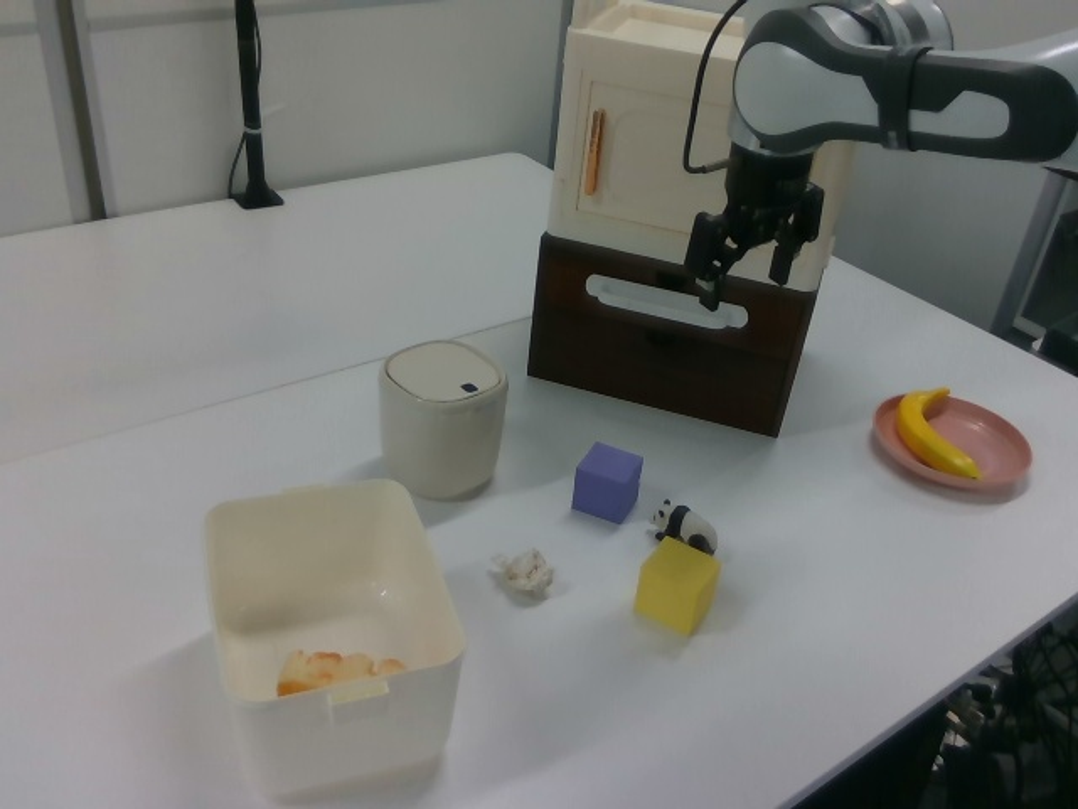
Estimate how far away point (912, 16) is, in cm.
77.1
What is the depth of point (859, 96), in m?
0.704
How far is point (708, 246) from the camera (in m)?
0.953
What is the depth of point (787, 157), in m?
0.930
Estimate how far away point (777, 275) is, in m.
1.056
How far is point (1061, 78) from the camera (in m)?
0.620
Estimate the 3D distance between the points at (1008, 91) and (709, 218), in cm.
34.1
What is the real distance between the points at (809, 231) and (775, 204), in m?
0.103
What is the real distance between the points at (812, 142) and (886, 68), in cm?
8.1
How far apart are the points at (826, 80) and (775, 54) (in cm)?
4.4
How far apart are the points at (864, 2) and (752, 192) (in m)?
0.200
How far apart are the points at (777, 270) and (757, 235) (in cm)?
9.6
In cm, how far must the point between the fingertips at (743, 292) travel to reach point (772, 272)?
4.5
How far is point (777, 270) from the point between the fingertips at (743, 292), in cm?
4.6
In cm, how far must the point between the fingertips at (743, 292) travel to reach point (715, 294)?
5.3
